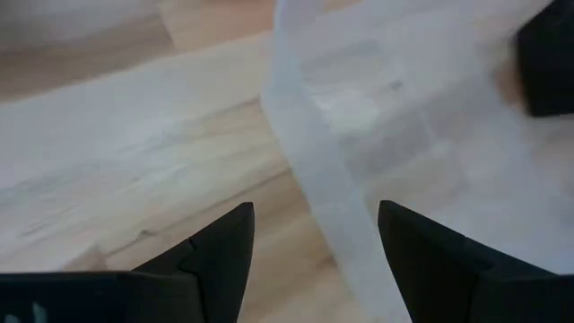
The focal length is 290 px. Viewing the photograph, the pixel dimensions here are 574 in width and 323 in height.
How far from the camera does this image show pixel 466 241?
0.07 meters

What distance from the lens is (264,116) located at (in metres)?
0.20

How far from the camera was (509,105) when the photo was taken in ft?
0.90

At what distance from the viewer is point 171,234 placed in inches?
6.94

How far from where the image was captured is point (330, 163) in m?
0.21

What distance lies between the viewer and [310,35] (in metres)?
0.22

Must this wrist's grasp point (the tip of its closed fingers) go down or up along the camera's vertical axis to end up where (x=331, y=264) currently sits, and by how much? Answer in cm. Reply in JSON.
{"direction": "down", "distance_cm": 5.0}

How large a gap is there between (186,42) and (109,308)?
19.2cm

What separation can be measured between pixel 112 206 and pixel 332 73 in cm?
17.4

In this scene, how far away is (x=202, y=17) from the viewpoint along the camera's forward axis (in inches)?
7.82

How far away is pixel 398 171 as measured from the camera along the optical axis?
0.23 m

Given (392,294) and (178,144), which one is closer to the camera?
(178,144)

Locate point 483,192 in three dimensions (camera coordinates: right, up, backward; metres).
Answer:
(0.169, -0.024, -0.250)

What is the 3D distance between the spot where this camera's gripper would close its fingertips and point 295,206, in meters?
0.09

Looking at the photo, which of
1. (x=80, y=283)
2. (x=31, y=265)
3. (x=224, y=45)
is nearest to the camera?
(x=80, y=283)

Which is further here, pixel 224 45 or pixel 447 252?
pixel 224 45

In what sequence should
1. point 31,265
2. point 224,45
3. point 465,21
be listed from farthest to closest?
point 465,21
point 224,45
point 31,265

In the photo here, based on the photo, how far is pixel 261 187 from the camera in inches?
7.68

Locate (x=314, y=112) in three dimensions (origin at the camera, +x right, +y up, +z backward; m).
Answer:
(0.018, 0.038, -0.213)

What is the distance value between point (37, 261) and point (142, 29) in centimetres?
15.0

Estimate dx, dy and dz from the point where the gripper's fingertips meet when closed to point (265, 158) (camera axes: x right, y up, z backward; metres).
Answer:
(-0.027, 0.023, -0.089)

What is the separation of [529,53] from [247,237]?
1.054ft

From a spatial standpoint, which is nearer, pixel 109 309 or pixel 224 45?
pixel 109 309

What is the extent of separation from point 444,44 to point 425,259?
0.25 meters

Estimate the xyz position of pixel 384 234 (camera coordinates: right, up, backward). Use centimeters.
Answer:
(3.3, -2.5, -10.1)

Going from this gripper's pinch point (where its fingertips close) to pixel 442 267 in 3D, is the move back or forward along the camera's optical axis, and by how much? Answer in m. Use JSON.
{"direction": "back", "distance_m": 0.041}

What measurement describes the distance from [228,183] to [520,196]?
26.2cm
